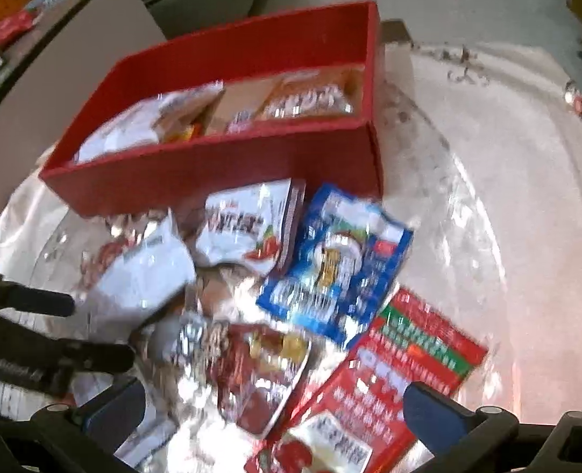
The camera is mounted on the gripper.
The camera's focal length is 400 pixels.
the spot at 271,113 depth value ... 0.29 metres
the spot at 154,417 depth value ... 0.23 metres
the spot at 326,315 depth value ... 0.22 metres
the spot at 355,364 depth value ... 0.20 metres
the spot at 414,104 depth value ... 0.32 metres
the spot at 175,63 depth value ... 0.40 metres
